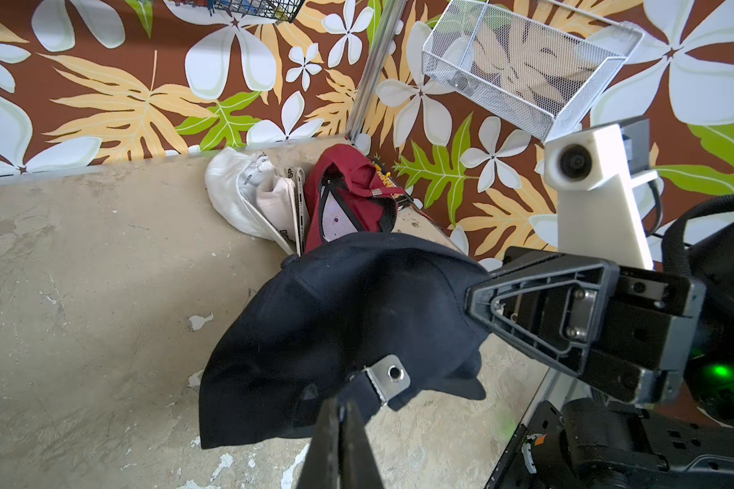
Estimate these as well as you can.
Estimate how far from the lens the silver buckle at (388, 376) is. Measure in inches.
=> I'd say 5.4in.
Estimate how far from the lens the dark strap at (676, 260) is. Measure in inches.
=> I'd say 7.5in.
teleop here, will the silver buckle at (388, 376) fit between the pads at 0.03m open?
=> yes
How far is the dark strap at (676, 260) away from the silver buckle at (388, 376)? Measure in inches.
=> They're about 8.4in apart.
